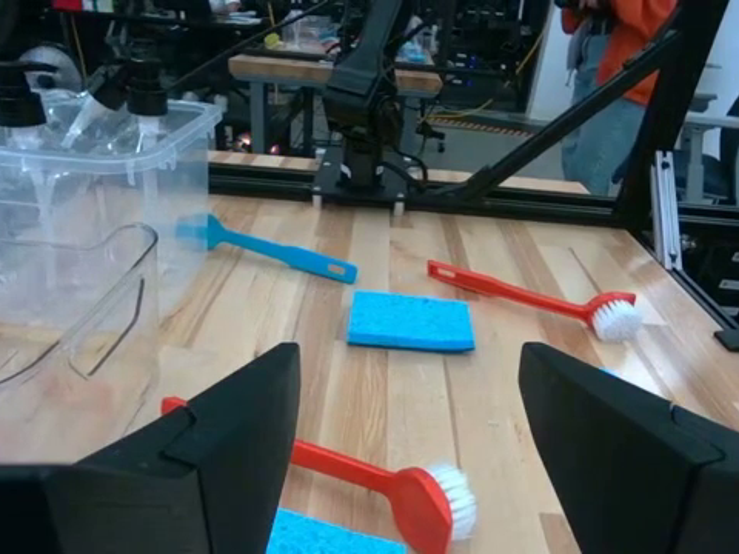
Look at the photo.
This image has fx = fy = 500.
depth of the surface at column 547, row 340 16.7 inches.
Depth reading at the surface at column 6, row 253? 13.5 inches.
What's the depth to the surface at column 510, row 262? 21.5 inches.
How big is the depth gap between the surface at column 317, row 162 and the surface at column 368, row 410? 16.2 inches.
Which is nearer to us in this shot, the surface at column 227, row 433 or the surface at column 319, row 296? The surface at column 227, row 433.
how far apart the surface at column 319, row 296 and the surface at column 317, row 162 13.7 inches.
Give an estimate of the distance between the surface at column 510, row 262 and the surface at column 368, row 410. 11.1 inches.
